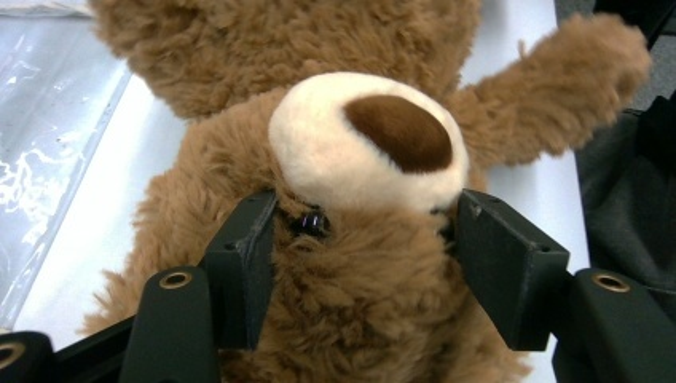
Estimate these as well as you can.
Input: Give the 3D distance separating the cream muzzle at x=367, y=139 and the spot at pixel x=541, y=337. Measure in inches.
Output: About 2.4 inches
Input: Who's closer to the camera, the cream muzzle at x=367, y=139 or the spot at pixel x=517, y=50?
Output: The cream muzzle at x=367, y=139
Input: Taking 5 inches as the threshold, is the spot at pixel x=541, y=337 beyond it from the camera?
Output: No
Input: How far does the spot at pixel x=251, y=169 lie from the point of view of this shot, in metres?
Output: About 0.107 metres
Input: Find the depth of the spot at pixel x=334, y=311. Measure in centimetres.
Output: About 9.1 centimetres
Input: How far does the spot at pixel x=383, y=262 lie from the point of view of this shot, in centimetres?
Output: About 9.4 centimetres
